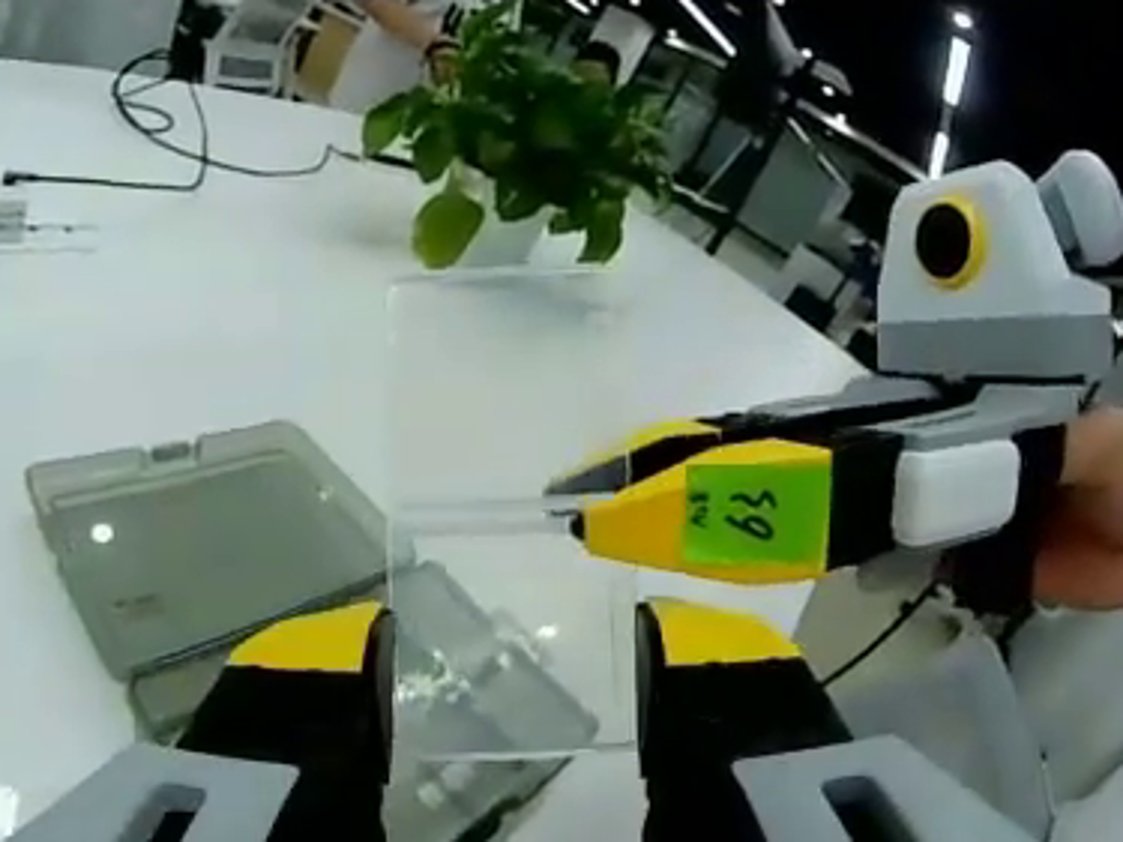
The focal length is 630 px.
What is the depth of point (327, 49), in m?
4.035
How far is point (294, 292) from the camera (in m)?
0.541
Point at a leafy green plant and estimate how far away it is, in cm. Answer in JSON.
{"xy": [558, 139], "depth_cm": 62.8}
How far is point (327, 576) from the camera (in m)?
0.271
